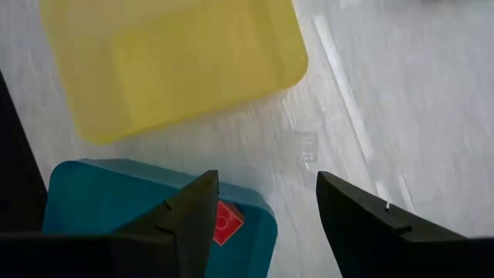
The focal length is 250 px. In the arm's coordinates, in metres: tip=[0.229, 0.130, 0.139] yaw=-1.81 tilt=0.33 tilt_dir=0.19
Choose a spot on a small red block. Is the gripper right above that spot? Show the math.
Small red block: at (230, 218)
Where the gripper would land: (277, 149)
Offset right in the picture ≈ -0.043 m
Offset up in the picture ≈ -0.062 m
Picture right, in the arm's axes = (cos(yaw), sin(yaw)) = (cos(-1.81), sin(-1.81)) = (-0.237, -0.972)
Picture up, in the arm's axes = (-sin(yaw), cos(yaw)) = (0.972, -0.237)
Move = offset right · picture right + offset up · picture up = -0.043 · (-0.237, -0.972) + (-0.062) · (0.972, -0.237) = (-0.050, 0.056) m
Target = tip + move = (0.229, 0.130) + (-0.050, 0.056) = (0.179, 0.186) m
Length of the move = √((-0.050)² + 0.056²) = 0.075 m
Lined up (within 0.02 m)? 0.075 ≥ 0.02, so no
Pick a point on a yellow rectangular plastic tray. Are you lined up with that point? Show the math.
Yellow rectangular plastic tray: at (164, 60)
Where the gripper would land: (277, 149)
Offset right in the picture ≈ -0.117 m
Offset up in the picture ≈ 0.091 m
Picture right, in the arm's axes = (cos(yaw), sin(yaw)) = (cos(-1.81), sin(-1.81)) = (-0.237, -0.972)
Picture up, in the arm's axes = (-sin(yaw), cos(yaw)) = (0.972, -0.237)
Move = offset right · picture right + offset up · picture up = -0.117 · (-0.237, -0.972) + 0.091 · (0.972, -0.237) = (0.116, 0.092) m
Target = tip + move = (0.229, 0.130) + (0.116, 0.092) = (0.345, 0.222) m
Length of the move = √(0.116² + 0.092²) = 0.148 m
Lined up (within 0.02 m)? 0.148 ≥ 0.02, so no
